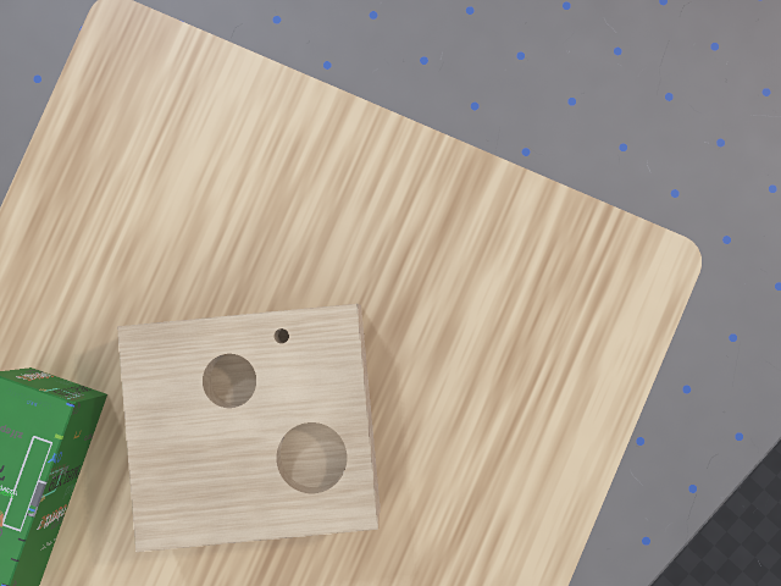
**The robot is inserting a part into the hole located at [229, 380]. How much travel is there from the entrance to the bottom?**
around 2 cm

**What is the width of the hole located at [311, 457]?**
around 4 cm

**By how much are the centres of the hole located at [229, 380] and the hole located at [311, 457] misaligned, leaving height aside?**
around 6 cm

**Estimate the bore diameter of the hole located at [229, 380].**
around 3 cm

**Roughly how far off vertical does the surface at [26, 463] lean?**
around 90°

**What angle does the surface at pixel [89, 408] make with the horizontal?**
around 90°

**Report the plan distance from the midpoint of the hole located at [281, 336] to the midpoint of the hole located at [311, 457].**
around 6 cm

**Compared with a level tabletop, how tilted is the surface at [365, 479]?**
around 0°

